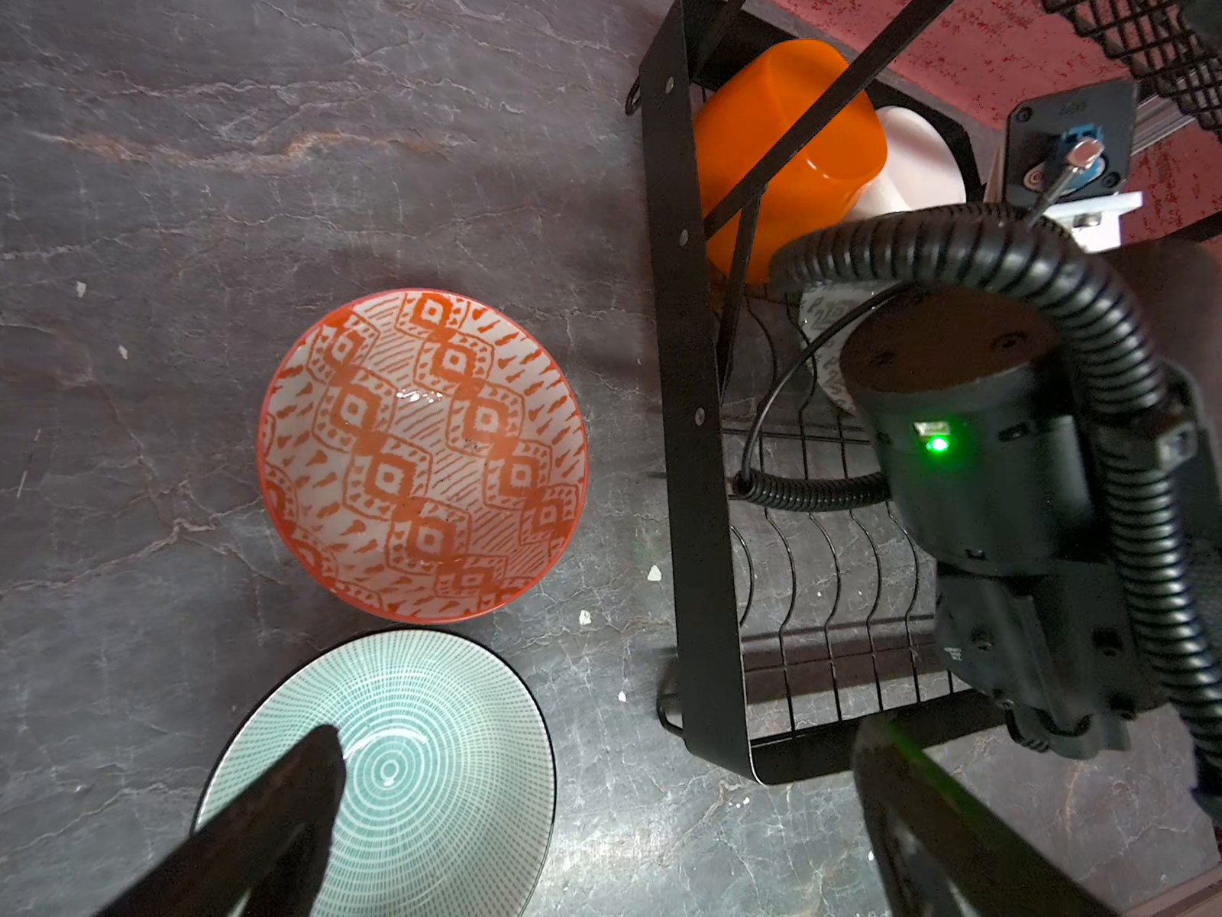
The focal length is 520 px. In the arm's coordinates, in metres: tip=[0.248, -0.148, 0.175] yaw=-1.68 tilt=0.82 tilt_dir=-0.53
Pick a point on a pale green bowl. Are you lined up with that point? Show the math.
Pale green bowl: at (444, 823)
Spot straight below the gripper: (462, 674)
Offset right in the image ≈ 0.001 m
Offset up in the image ≈ -0.056 m
Image right, in the arm's axes = (cos(yaw), sin(yaw)) = (cos(-1.68), sin(-1.68)) = (-0.109, -0.994)
Image up, in the arm's axes = (-sin(yaw), cos(yaw)) = (0.994, -0.109)
Move = offset right × image right + offset up × image up = 0.001 × (-0.109, -0.994) + (-0.056) × (0.994, -0.109) = (-0.056, 0.005) m
Goal = tip + move = (0.248, -0.148) + (-0.056, 0.005) = (0.192, -0.143) m
Distance to move = √((-0.056)² + 0.005²) = 0.056 m
Lined up (within 0.02 m)? 0.056 ≥ 0.02, so no
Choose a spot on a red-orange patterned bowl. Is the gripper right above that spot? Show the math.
Red-orange patterned bowl: at (424, 453)
Spot straight below the gripper: (462, 674)
Offset right in the image ≈ -0.021 m
Offset up in the image ≈ 0.087 m
Image right, in the arm's axes = (cos(yaw), sin(yaw)) = (cos(-1.68), sin(-1.68)) = (-0.109, -0.994)
Image up, in the arm's axes = (-sin(yaw), cos(yaw)) = (0.994, -0.109)
Move = offset right × image right + offset up × image up = -0.021 × (-0.109, -0.994) + 0.087 × (0.994, -0.109) = (0.089, 0.011) m
Goal = tip + move = (0.248, -0.148) + (0.089, 0.011) = (0.337, -0.137) m
Distance to move = √(0.089² + 0.011²) = 0.090 m
Lined up (within 0.02 m)? 0.090 ≥ 0.02, so no
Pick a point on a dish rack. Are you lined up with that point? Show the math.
Dish rack: at (806, 597)
Spot straight below the gripper: (462, 674)
Offset right in the image ≈ 0.226 m
Offset up in the image ≈ 0.030 m
Image right, in the arm's axes = (cos(yaw), sin(yaw)) = (cos(-1.68), sin(-1.68)) = (-0.109, -0.994)
Image up, in the arm's axes = (-sin(yaw), cos(yaw)) = (0.994, -0.109)
Move = offset right × image right + offset up × image up = 0.226 × (-0.109, -0.994) + 0.030 × (0.994, -0.109) = (0.005, -0.228) m
Goal = tip + move = (0.248, -0.148) + (0.005, -0.228) = (0.253, -0.376) m
Distance to move = √(0.005² + (-0.228)²) = 0.228 m
Lined up (within 0.02 m)? 0.228 ≥ 0.02, so no
